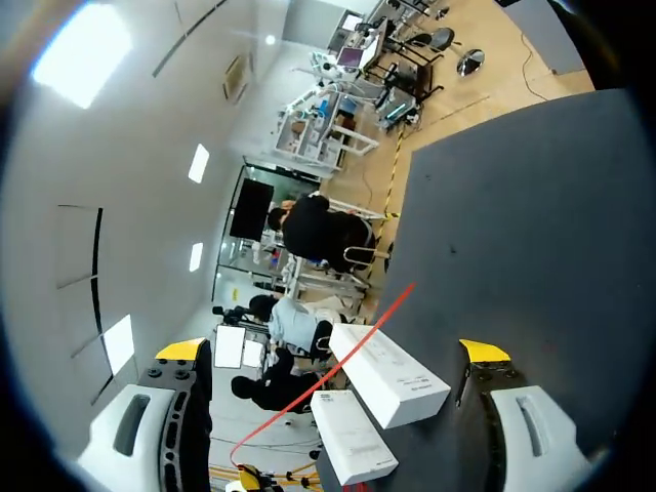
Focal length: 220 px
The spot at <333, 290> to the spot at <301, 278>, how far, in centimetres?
33.4 centimetres

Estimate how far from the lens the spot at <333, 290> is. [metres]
2.104 metres

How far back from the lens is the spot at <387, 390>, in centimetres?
24.8 centimetres

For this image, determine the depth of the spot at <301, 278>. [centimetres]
205.8 centimetres

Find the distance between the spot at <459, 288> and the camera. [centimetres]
30.8 centimetres

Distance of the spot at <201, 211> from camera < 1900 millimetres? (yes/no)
no

